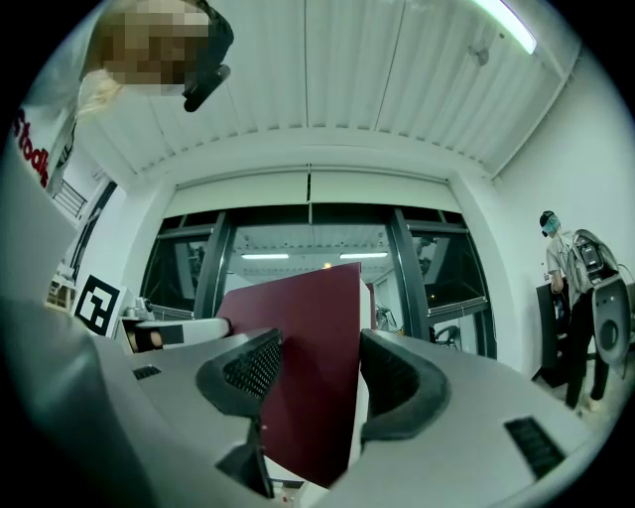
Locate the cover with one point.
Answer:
[310, 382]

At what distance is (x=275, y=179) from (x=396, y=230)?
1.32 metres

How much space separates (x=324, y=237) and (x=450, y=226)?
2632mm

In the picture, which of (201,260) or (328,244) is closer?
(201,260)

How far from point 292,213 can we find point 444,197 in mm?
1798

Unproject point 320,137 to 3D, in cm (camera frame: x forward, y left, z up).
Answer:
(129.6, 0.6, 122.7)

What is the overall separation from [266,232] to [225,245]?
6.682 feet

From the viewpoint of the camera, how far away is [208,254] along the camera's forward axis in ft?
3.67

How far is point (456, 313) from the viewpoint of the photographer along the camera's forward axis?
993mm

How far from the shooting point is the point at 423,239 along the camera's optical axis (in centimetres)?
127.7

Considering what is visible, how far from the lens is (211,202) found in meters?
1.29

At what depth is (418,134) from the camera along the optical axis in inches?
50.74

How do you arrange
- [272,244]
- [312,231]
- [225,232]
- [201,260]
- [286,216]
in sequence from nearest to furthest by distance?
1. [201,260]
2. [225,232]
3. [286,216]
4. [312,231]
5. [272,244]

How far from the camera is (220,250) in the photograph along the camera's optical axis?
1.22 m

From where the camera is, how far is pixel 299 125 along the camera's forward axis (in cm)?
128.8

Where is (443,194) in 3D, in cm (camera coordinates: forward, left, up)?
(142.7, -145.6, 74.2)

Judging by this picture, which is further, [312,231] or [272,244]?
[272,244]

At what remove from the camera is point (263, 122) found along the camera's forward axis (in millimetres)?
1208
